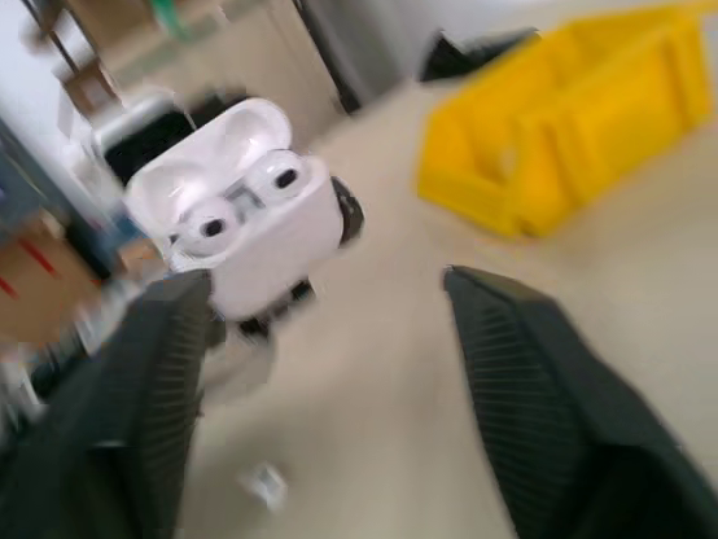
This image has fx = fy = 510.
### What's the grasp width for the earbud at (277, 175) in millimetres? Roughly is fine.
About 19 mm across.

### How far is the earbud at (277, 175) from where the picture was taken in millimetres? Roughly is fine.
Somewhere near 165 mm.

